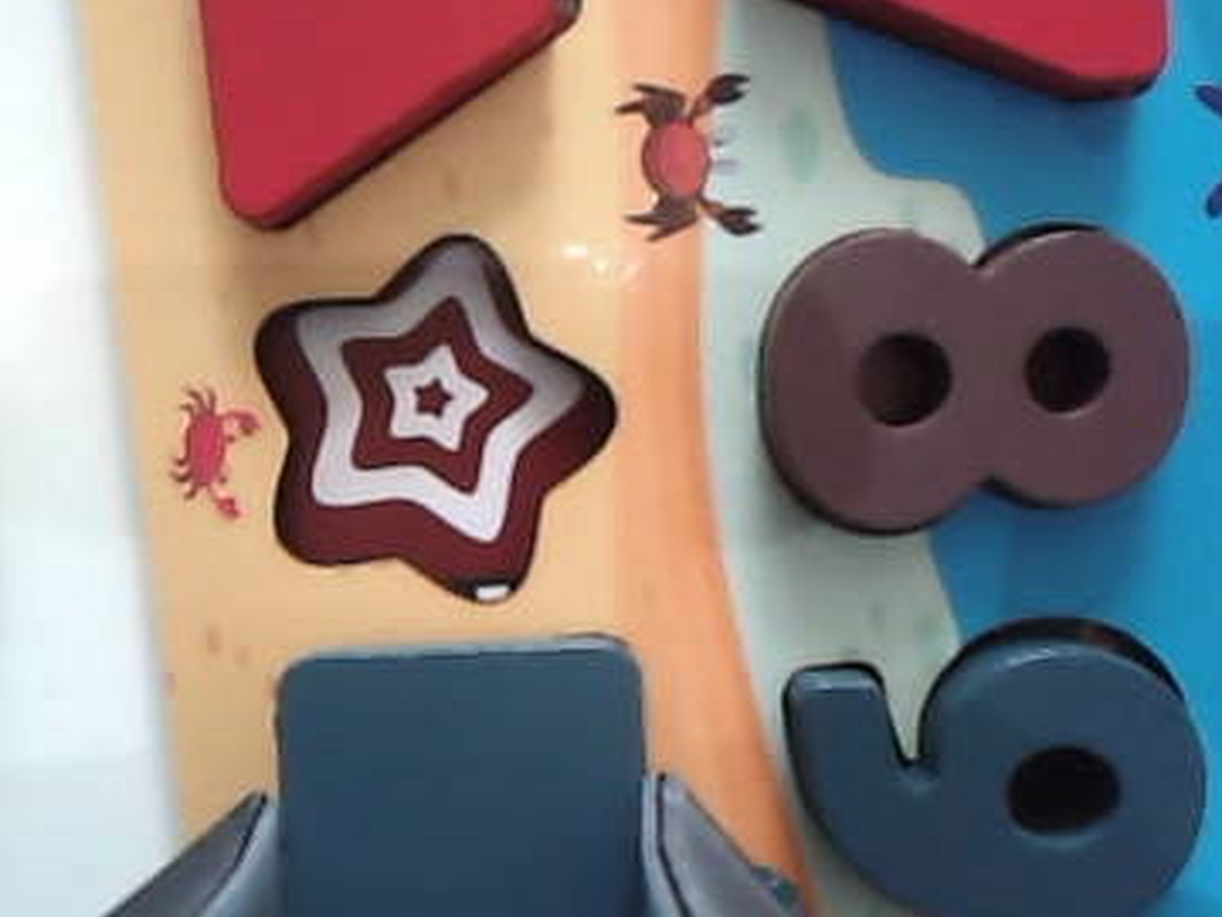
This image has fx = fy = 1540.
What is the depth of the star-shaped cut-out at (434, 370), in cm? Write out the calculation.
Actual size ~ 3.4 cm
Edge pixels: (420, 249), (461, 596)
Apparent size = sqrt((461 - 420)**2 + (596 - 249)**2) = 349 px
Depth = focal length * actual size / apparent size = 1540 * 3.4 / 349 = 15.0 cm
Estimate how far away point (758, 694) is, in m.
0.151
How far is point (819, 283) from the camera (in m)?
0.140
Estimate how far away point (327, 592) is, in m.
0.151
